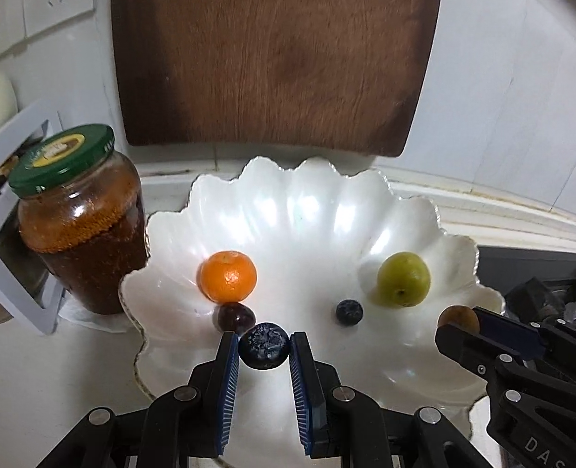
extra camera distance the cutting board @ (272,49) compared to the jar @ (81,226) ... 0.050 m
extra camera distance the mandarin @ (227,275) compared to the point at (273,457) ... 0.094 m
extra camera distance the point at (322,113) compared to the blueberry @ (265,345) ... 0.127 m
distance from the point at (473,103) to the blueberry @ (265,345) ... 0.338 m
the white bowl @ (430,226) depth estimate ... 0.262 m
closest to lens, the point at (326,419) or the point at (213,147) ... the point at (326,419)
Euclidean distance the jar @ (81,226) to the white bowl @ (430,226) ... 0.294 m
